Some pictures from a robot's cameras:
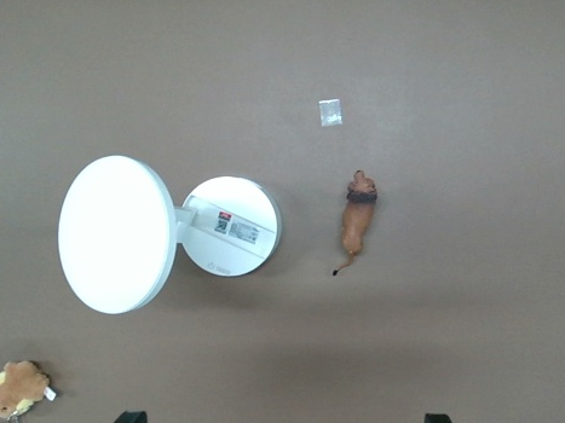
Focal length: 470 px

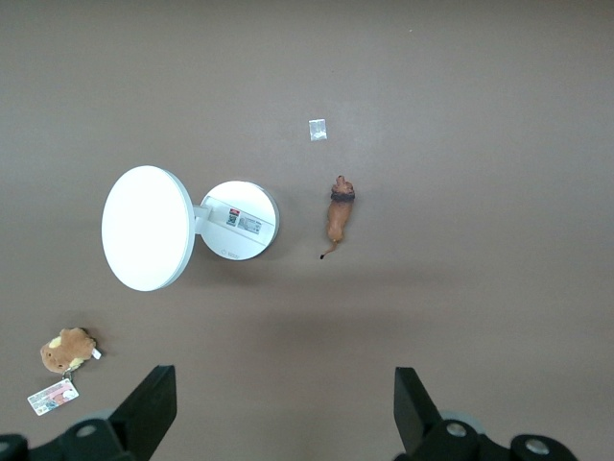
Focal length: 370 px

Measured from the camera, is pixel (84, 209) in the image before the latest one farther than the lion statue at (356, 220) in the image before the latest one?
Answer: No.
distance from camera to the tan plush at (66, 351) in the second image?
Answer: I'd estimate 587 mm.
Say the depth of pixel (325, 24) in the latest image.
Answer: Roughly 539 mm from the viewpoint.
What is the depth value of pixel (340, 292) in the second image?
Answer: Around 583 mm.
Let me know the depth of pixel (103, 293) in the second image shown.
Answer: It's 608 mm away.
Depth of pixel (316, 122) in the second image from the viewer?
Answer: 556 mm or so.
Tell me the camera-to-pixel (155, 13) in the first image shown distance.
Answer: The depth is 589 mm.
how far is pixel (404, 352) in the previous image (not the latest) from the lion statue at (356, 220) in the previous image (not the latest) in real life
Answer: They're about 187 mm apart.
